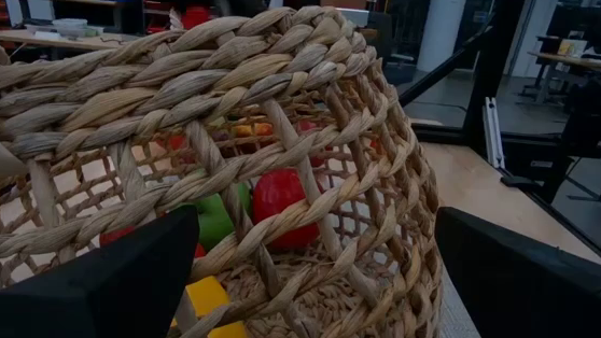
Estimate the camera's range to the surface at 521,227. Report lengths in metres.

0.47

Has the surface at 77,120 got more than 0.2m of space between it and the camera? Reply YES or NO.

NO

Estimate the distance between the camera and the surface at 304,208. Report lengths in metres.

0.10

